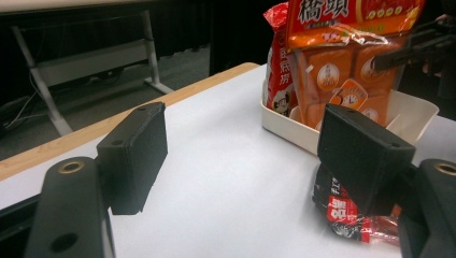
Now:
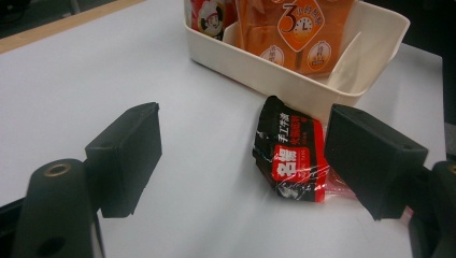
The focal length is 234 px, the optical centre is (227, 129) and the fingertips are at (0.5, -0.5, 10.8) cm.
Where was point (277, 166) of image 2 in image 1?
[331, 210]
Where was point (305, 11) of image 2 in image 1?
[350, 90]
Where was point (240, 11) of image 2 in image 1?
[299, 95]
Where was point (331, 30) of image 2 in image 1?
[375, 101]
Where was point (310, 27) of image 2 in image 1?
[356, 101]
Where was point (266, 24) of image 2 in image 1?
[320, 102]
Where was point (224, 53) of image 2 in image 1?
[288, 125]
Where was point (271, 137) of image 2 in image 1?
[326, 189]
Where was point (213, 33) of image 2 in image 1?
[281, 111]
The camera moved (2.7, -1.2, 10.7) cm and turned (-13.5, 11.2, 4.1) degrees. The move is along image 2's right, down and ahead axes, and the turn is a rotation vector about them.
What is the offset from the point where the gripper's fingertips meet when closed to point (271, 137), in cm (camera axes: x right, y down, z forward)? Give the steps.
Match in image 1: (326, 189)
Lens distortion: small
With the camera's turn undone = (326, 189) rotated by (13.5, -11.2, -4.1) degrees = (275, 126)
Shift in y = 126 - 137 = -11 px
Pixels from centre = 126 - 129 = -3 px
Depth = (focal length × move down - pixels from centre × move ahead) / shift = (234 × (-1.2) - (-3) × 10.7) / (-11) = (-280.8 - (-32.1)) / (-11) = -248.7 / (-11) = 22.6 cm
Right of the camera = (x - centre x) × depth / focal length = (271 - 227) × 22.6 / 234 = 4.2 cm
Down from the camera = (y - centre y) × depth / focal length = (137 - 129) × 22.6 / 234 = 0.8 cm
Offset = (right, down, depth) - fingertips = (4.2, 0.8, 22.6) - (0.5, -0.5, 10.8) = (3.7, 1.3, 11.8) cm
Is that point where the fingertips would close? no
